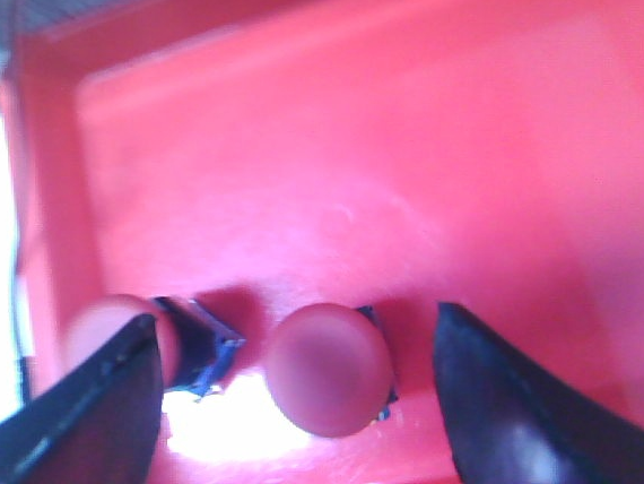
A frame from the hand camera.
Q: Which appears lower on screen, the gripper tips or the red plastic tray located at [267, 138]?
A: the gripper tips
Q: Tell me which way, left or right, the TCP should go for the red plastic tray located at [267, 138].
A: left
